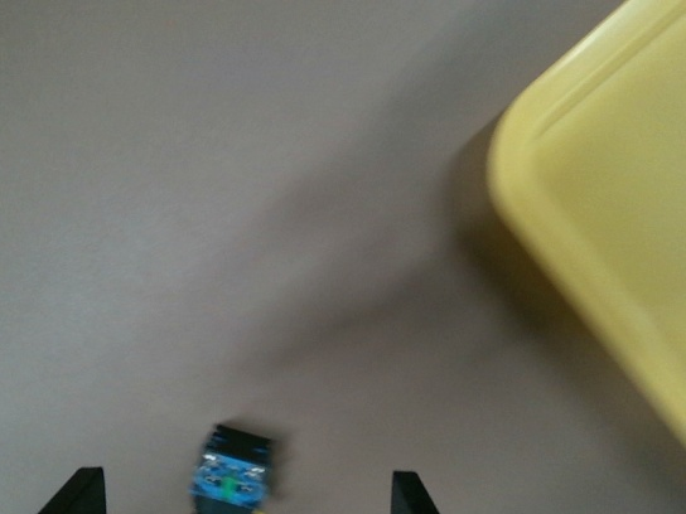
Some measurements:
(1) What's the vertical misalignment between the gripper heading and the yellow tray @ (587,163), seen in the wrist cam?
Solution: 11.8 centimetres up
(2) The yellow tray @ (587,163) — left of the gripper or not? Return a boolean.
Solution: false
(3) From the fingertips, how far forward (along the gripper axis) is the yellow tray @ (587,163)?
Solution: 7.5 centimetres
